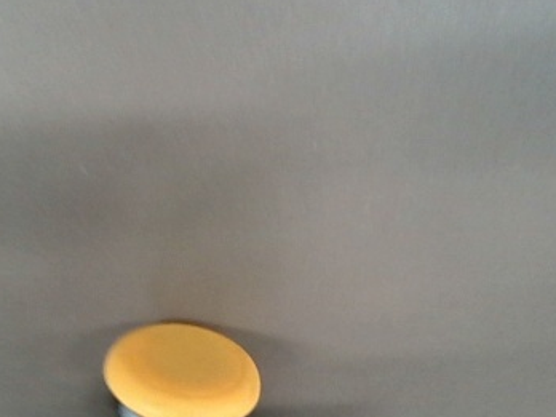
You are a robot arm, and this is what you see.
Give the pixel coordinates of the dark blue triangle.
dark blue triangle not found
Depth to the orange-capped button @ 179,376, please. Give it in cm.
14.5cm
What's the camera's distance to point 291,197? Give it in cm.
16.0cm
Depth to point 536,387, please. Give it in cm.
18.1cm
